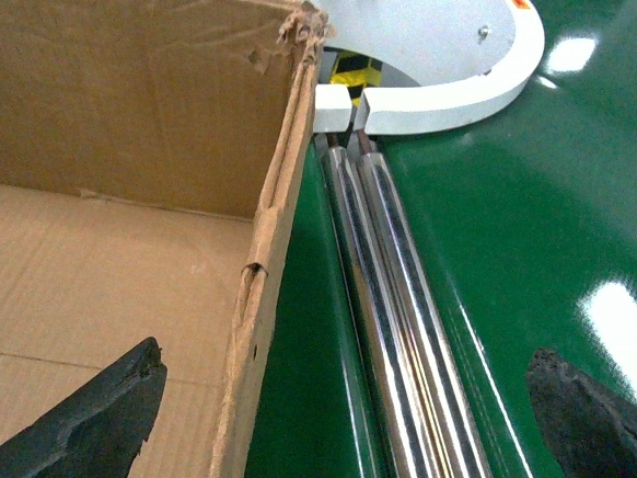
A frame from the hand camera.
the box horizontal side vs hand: left
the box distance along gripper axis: 232 mm
